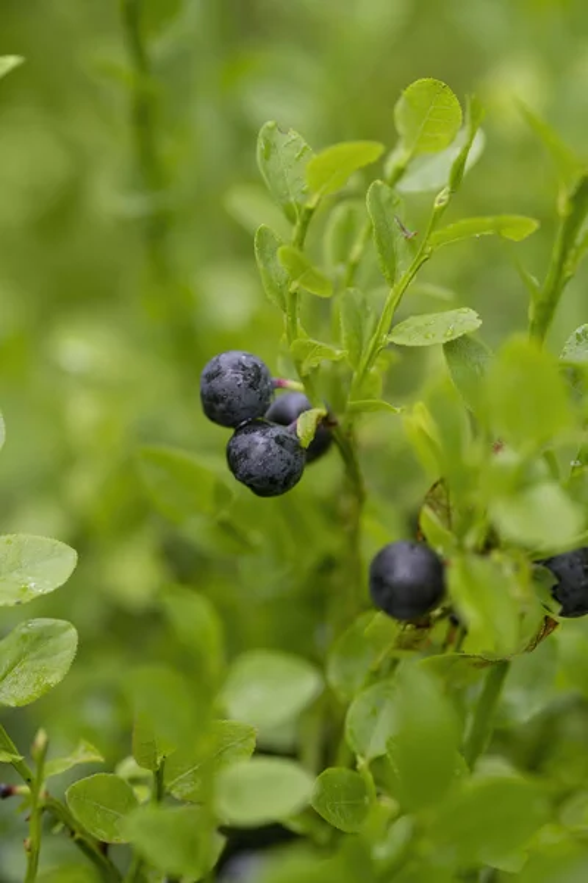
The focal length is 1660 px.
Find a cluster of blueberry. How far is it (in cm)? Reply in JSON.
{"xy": [259, 423], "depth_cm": 17.5}
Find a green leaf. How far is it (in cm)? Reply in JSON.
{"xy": [422, 740], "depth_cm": 14.3}
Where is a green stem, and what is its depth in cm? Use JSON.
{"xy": [485, 713], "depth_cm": 17.7}
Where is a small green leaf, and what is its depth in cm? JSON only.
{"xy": [485, 228], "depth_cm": 16.7}
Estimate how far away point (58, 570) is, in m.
0.17
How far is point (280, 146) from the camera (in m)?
0.17
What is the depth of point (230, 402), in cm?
17.5
